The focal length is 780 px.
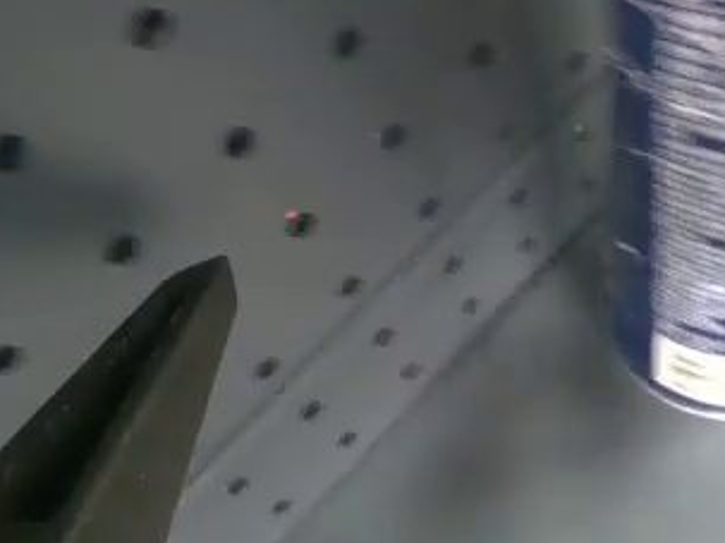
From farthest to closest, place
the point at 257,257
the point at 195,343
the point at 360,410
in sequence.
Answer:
the point at 360,410 → the point at 257,257 → the point at 195,343

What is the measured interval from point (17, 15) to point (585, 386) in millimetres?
156

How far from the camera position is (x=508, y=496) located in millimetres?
196

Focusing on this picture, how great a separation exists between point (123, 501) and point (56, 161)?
51 mm

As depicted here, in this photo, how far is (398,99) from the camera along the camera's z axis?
155 millimetres

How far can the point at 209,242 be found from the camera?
144 mm

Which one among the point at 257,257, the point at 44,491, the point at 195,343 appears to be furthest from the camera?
the point at 257,257

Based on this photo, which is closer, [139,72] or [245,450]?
[139,72]

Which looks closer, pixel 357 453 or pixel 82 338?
pixel 82 338

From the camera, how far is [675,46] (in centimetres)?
12.0

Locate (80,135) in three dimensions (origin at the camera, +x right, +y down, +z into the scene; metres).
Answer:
(-0.039, -0.019, 0.118)

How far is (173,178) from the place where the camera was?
13.2cm

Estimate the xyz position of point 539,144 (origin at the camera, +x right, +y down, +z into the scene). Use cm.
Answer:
(4.5, -3.2, 19.4)

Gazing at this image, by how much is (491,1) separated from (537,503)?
0.12 m

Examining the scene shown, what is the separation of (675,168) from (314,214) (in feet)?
0.23

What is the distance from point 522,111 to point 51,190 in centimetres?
10.6

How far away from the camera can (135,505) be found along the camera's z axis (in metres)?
0.10

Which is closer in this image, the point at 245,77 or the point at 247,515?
the point at 245,77

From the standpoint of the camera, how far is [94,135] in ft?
0.39

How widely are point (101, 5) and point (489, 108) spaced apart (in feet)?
0.29

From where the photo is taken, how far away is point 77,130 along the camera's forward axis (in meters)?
0.12

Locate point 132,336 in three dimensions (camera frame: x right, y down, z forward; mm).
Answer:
(-30, 9, 109)

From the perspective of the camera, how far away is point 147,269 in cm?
13.8
